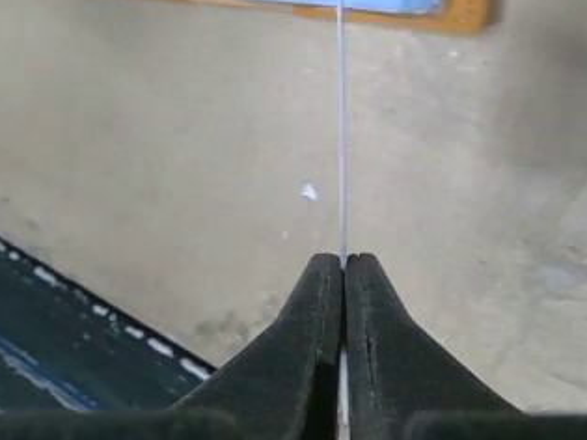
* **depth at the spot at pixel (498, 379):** 24.2 cm
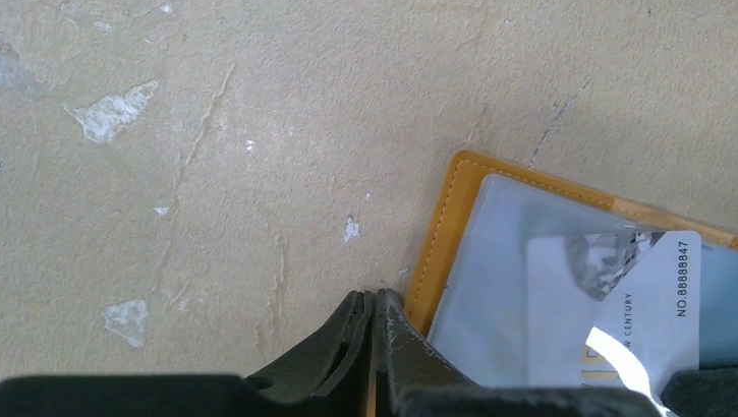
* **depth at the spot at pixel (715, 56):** 13.7 cm
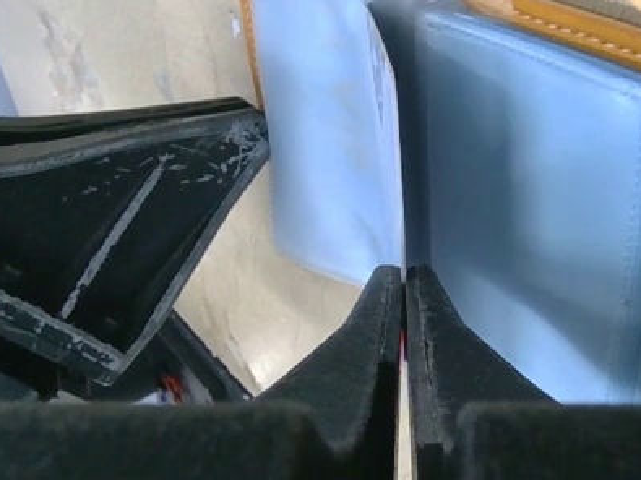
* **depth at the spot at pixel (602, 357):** 12.8 cm
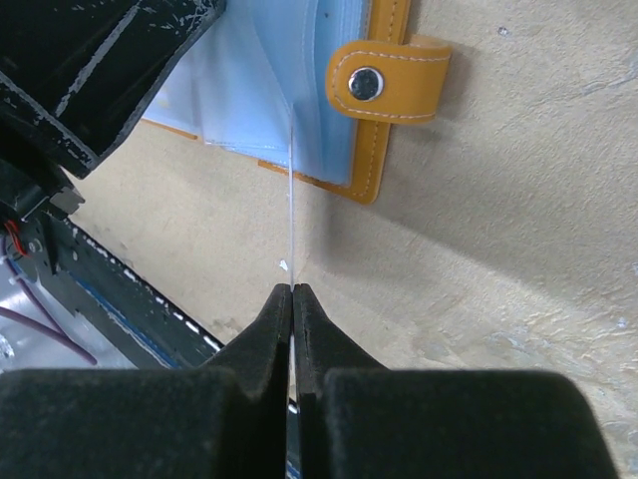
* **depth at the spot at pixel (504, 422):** 3.2 cm
